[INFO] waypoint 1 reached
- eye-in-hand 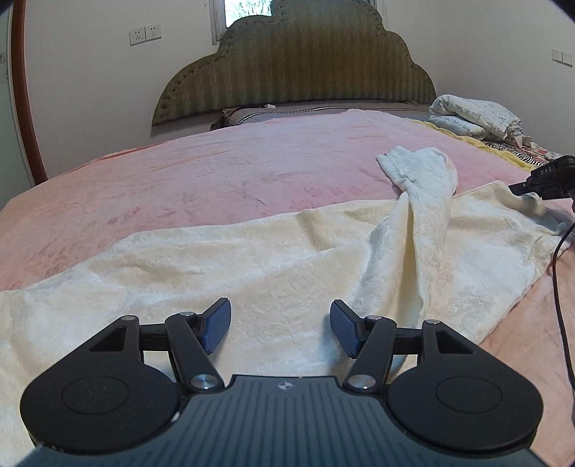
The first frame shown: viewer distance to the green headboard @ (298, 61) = 138.4 cm.
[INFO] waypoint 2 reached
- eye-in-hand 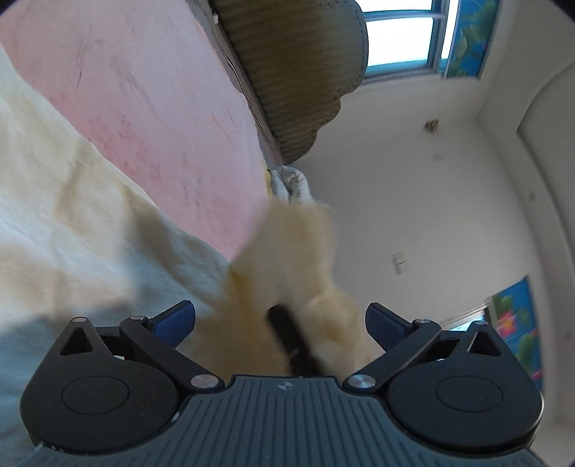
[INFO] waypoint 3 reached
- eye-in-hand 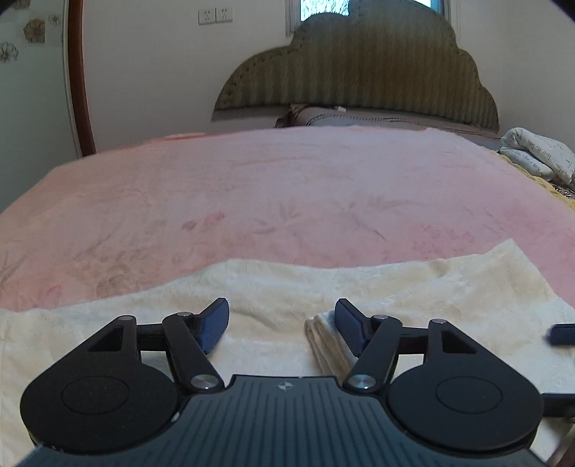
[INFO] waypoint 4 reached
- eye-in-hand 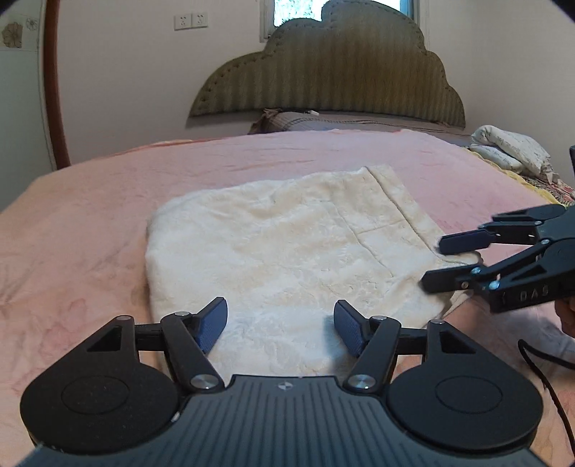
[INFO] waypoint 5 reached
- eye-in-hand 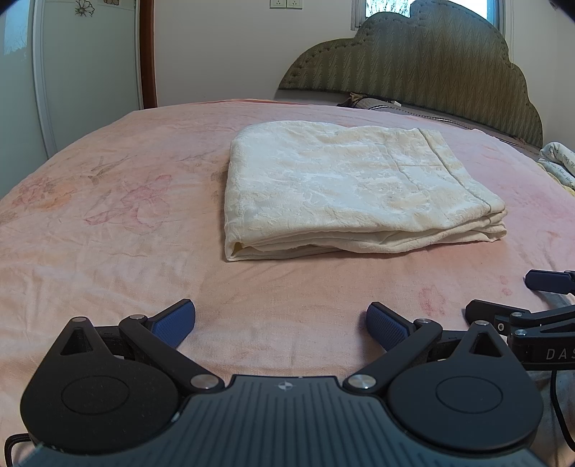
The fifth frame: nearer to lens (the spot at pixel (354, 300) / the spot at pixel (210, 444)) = The spot at pixel (210, 444).
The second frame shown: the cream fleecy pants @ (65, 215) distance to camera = 11.2 cm.
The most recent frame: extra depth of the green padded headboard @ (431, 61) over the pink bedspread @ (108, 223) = 99.6 cm.
